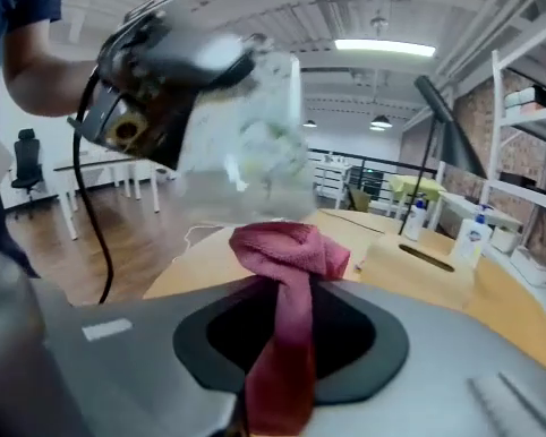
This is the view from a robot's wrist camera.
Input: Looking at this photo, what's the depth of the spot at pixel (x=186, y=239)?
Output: About 180.6 centimetres from the camera.
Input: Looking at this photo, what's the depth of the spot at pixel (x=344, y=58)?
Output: About 195.5 centimetres from the camera.
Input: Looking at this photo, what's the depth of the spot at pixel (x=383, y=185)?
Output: About 325.8 centimetres from the camera.
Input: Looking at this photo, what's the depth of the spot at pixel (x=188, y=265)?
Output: About 37.1 centimetres from the camera.
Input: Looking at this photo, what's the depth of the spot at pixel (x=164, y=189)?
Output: About 311.7 centimetres from the camera.
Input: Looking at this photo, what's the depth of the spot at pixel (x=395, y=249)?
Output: About 31.5 centimetres from the camera.
